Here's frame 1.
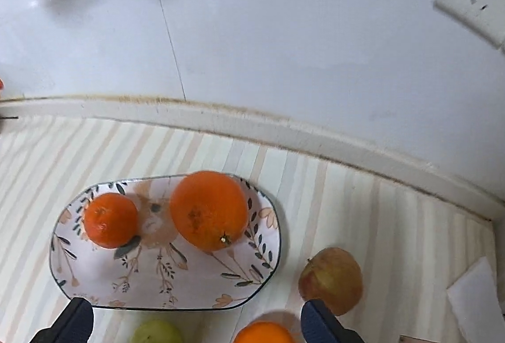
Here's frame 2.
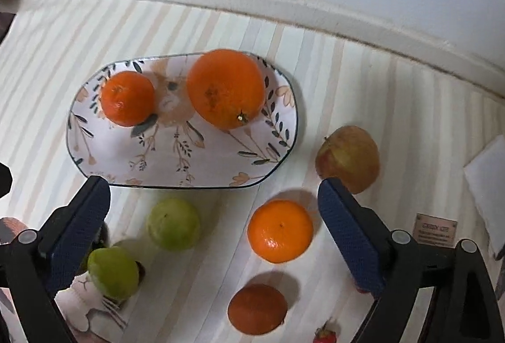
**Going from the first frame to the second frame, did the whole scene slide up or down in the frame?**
up

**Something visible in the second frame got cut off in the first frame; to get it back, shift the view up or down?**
down

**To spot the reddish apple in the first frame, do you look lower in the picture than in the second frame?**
yes

